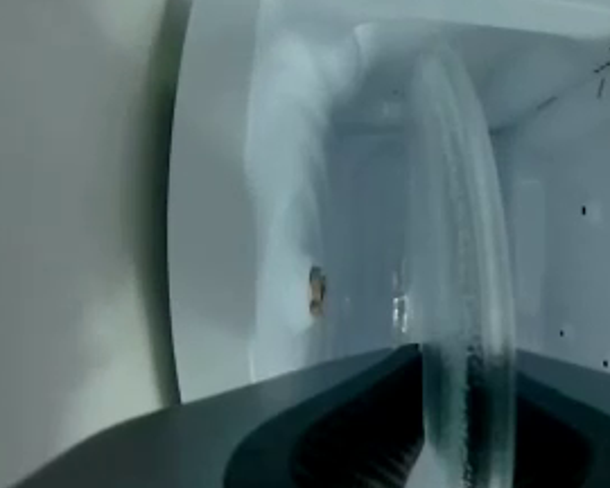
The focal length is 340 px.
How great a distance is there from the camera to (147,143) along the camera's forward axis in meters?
0.13

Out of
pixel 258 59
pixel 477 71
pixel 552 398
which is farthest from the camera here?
pixel 477 71

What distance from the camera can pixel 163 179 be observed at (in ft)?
0.45

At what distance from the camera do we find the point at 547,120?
0.681 ft

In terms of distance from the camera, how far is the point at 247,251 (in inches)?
4.70

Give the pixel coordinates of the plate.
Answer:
[459, 269]

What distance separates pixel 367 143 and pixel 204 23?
0.863 ft

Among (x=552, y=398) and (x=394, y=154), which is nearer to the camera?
(x=552, y=398)

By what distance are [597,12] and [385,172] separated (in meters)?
0.28

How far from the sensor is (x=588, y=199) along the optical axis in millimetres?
182

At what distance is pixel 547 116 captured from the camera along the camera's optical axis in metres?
0.20

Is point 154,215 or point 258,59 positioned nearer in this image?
point 258,59

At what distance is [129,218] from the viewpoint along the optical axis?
5.05 inches

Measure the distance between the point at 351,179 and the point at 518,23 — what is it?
262mm

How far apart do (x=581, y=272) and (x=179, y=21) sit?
0.29m

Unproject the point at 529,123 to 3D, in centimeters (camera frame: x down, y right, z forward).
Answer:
(-10.4, 18.9, 23.7)

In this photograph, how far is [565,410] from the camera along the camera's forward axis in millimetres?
56

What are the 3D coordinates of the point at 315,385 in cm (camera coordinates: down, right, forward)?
(3.8, 0.1, 9.3)
